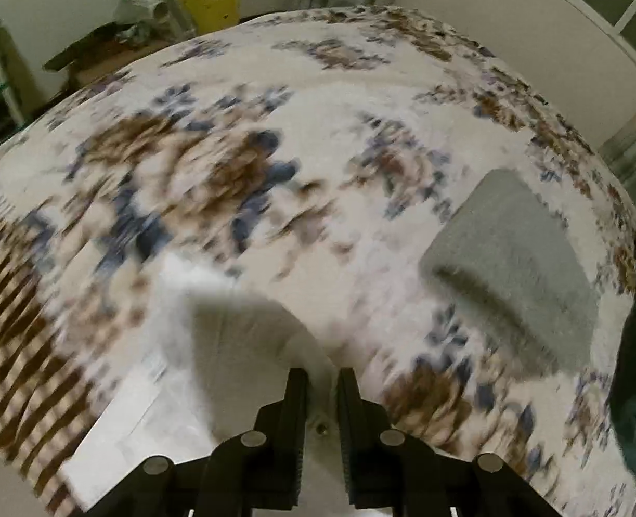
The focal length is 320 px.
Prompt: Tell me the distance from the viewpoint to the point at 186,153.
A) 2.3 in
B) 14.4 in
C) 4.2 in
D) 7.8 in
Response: B

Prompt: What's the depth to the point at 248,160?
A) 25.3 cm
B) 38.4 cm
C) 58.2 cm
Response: B

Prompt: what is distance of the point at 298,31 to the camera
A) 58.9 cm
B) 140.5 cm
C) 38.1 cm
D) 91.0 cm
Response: A

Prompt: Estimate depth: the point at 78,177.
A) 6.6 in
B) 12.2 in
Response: B

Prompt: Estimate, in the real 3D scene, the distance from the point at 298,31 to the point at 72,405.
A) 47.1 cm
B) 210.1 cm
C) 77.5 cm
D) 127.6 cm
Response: C

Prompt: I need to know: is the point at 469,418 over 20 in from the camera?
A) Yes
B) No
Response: B

